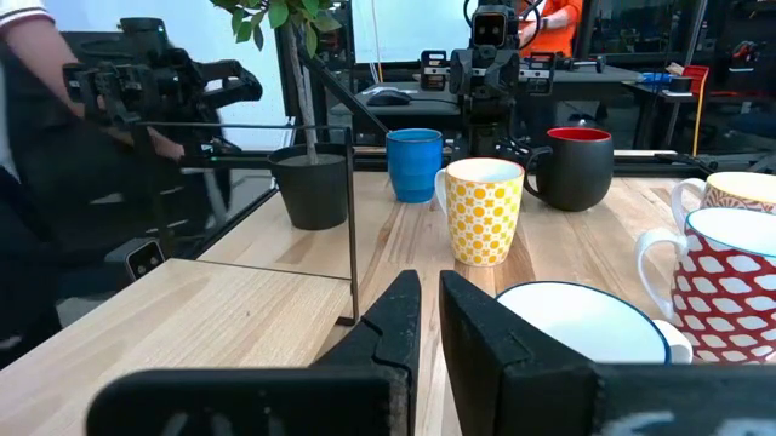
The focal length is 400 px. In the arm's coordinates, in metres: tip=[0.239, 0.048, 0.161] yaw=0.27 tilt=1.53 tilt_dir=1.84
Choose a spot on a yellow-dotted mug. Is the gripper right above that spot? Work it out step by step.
Yellow-dotted mug: pixel (478, 183)
Where the gripper would land: below the image
Gap right in the image: about 0.070 m
Gap up in the image: about 0.287 m
Image right, in the arm's axes = (cos(yaw), sin(yaw)) = (cos(0.27), sin(0.27)) = (0.964, 0.267)
Image up, in the arm's axes = (-sin(yaw), cos(yaw)) = (-0.267, 0.964)
Move = gap right * image right + gap up * image up = 0.070 * (0.964, 0.267) + 0.287 * (-0.267, 0.964) = (-0.009, 0.295) m
New position = tip + move = (0.239, 0.048) + (-0.009, 0.295) = (0.230, 0.343) m
Distance to move = sqrt((-0.009)^2 + 0.295^2) = 0.295 m
Lined up (within 0.02 m)? 0.295 >= 0.02, so no
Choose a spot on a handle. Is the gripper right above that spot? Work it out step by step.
Handle: pixel (658, 235)
Where the gripper would land: below the image
Gap right in the image: about 0.197 m
Gap up in the image: about 0.189 m
Image right, in the arm's axes = (cos(yaw), sin(yaw)) = (cos(0.27), sin(0.27)) = (0.964, 0.267)
Image up, in the arm's axes = (-sin(yaw), cos(yaw)) = (-0.267, 0.964)
Move = gap right * image right + gap up * image up = 0.197 * (0.964, 0.267) + 0.189 * (-0.267, 0.964) = (0.139, 0.235) m
New position = tip + move = (0.239, 0.048) + (0.139, 0.235) = (0.378, 0.283) m
Distance to move = sqrt(0.139^2 + 0.235^2) = 0.273 m
Lined up (within 0.02 m)? 0.273 >= 0.02, so no
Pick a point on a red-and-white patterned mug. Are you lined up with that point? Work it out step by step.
Red-and-white patterned mug: pixel (720, 307)
Where the gripper would land: below the image
Gap right in the image: about 0.221 m
Gap up in the image: about 0.144 m
Image right, in the arm's axes = (cos(yaw), sin(yaw)) = (cos(0.27), sin(0.27)) = (0.964, 0.267)
Image up, in the arm's axes = (-sin(yaw), cos(yaw)) = (-0.267, 0.964)
Move = gap right * image right + gap up * image up = 0.221 * (0.964, 0.267) + 0.144 * (-0.267, 0.964) = (0.175, 0.198) m
New position = tip + move = (0.239, 0.048) + (0.175, 0.198) = (0.414, 0.246) m
Distance to move = sqrt(0.175^2 + 0.198^2) = 0.264 m
Lined up (within 0.02 m)? 0.264 >= 0.02, so no
